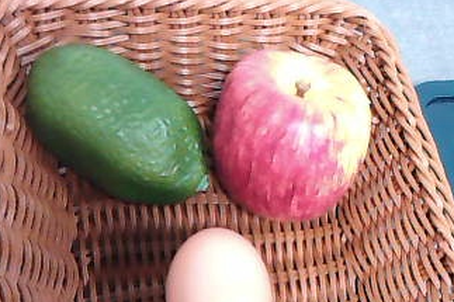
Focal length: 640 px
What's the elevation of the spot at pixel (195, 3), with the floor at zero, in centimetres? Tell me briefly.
Its height is 6.3 centimetres.
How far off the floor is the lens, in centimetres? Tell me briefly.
The camera is at 28.7 centimetres.
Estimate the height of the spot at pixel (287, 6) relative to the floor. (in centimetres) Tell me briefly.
Its height is 6.4 centimetres.
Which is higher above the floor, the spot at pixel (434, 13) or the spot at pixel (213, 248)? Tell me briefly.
The spot at pixel (213, 248) is higher.
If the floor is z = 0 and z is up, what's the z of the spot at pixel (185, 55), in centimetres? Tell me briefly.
Its height is 3.8 centimetres.
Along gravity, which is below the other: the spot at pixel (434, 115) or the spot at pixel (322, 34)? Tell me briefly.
The spot at pixel (434, 115) is lower.
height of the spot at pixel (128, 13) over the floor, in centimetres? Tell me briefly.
It's 5.8 centimetres up.
